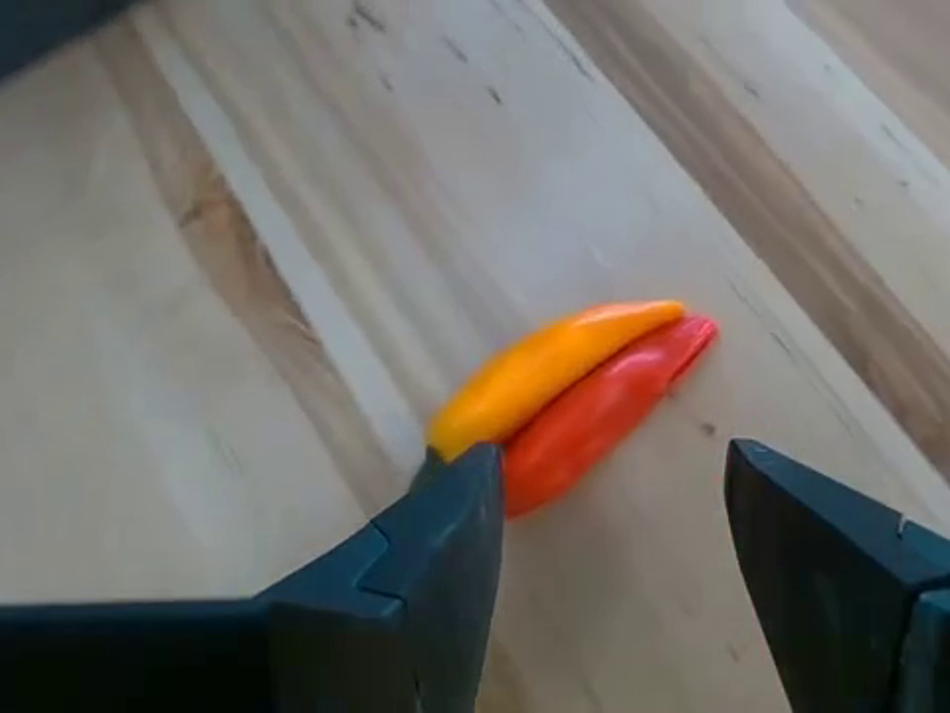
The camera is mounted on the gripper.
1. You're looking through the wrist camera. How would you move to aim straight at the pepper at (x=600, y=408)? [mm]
left: 4, then up: 4
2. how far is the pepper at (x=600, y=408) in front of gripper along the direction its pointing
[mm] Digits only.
15
